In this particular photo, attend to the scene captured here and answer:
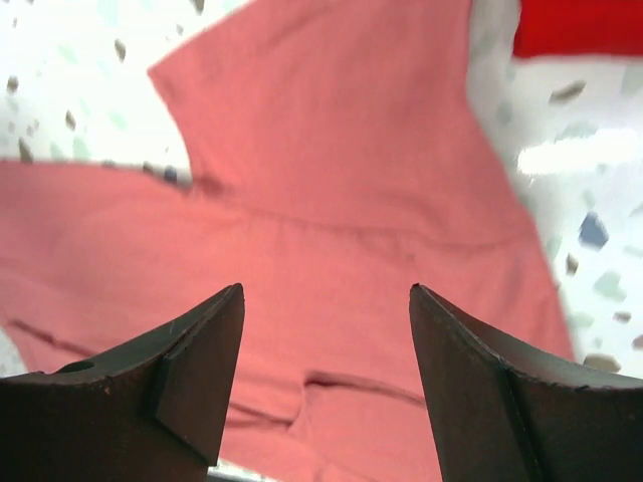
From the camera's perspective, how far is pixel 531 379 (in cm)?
6.2

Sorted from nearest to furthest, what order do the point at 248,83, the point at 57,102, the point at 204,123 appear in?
the point at 248,83 < the point at 204,123 < the point at 57,102

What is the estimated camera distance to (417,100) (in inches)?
8.29

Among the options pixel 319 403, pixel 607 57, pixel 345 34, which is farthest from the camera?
pixel 319 403

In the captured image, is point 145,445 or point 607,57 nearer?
point 145,445

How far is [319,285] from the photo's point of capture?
0.300m

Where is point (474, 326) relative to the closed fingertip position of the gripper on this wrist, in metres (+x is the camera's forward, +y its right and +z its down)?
(-0.050, 0.038, 0.002)

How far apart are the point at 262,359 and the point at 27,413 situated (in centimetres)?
33.4

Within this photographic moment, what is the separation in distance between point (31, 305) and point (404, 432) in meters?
0.443

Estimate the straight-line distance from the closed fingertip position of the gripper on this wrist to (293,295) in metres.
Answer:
0.168

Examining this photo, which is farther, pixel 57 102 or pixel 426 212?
pixel 57 102

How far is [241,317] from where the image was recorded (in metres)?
0.146

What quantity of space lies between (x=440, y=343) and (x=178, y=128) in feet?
0.772

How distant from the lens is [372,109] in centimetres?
22.1

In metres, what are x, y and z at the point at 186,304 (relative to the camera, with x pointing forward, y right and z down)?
(0.365, -0.132, 0.053)

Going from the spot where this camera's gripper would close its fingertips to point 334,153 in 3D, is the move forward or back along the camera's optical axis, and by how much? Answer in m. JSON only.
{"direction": "forward", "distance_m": 0.092}

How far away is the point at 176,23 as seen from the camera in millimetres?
232

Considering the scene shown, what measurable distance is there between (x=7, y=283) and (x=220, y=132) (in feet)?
1.235

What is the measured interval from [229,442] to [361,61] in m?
0.434

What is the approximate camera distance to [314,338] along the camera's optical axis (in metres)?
0.331

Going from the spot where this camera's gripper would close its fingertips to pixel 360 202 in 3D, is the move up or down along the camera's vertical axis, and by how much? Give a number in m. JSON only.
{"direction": "up", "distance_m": 0.047}

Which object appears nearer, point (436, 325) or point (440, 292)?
point (436, 325)

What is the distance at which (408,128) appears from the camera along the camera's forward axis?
21.9 centimetres

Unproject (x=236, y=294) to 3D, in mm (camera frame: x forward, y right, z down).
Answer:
(135, -32, 16)

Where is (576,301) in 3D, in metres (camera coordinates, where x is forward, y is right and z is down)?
(0.239, 0.151, 0.033)

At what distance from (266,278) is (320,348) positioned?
0.255 ft

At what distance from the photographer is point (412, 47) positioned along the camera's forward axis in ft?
0.651
